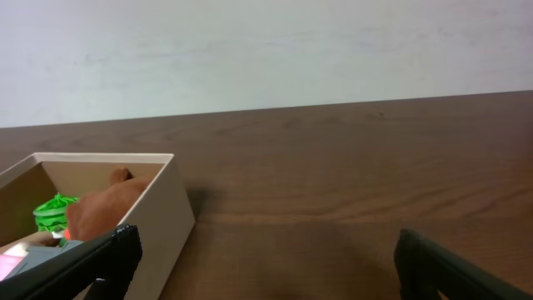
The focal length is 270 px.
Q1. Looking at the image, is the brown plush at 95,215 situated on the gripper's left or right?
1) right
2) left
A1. 2) left

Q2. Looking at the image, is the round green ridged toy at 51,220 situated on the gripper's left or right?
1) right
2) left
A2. 2) left

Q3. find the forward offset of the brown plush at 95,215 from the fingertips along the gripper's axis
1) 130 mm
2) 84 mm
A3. 1) 130 mm

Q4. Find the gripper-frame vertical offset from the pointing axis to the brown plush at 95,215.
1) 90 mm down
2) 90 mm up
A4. 1) 90 mm down

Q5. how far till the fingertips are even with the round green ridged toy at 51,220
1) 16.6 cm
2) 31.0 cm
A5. 1) 16.6 cm

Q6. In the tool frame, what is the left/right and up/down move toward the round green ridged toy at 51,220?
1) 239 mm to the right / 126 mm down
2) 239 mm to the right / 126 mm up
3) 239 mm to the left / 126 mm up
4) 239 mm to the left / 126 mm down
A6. 4) 239 mm to the left / 126 mm down

